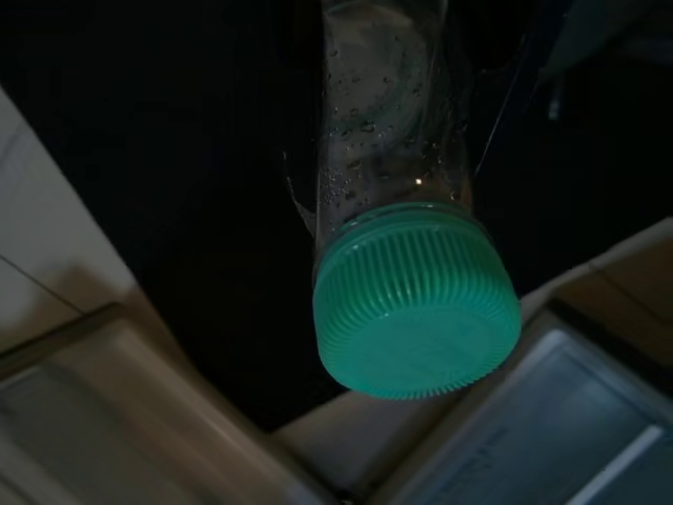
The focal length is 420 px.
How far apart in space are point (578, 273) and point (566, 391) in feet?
0.587

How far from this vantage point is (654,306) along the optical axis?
1.998 feet

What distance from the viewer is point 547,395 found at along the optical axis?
0.565 m

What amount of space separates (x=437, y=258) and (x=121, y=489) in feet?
1.538

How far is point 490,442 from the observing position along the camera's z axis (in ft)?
1.934

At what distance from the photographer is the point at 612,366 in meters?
0.514

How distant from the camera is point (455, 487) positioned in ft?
1.959

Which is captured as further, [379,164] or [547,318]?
[547,318]

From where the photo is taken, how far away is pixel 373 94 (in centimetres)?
6.8

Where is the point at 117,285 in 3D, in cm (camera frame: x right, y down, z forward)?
(-38.1, 4.1, 71.4)

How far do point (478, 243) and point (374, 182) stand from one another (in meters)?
0.018

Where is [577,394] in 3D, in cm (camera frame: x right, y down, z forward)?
(31.1, 17.0, 53.1)

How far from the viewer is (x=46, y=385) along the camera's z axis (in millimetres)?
441

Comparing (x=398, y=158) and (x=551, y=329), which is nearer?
(x=398, y=158)

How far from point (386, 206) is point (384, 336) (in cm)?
1.9

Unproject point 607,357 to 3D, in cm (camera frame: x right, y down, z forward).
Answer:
(34.5, 12.1, 52.3)

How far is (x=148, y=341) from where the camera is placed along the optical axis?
0.705 meters

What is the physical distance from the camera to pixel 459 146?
0.068m

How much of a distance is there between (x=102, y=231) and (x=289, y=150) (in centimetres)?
73.2

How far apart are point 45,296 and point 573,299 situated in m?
0.879

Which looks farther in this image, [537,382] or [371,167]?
[537,382]
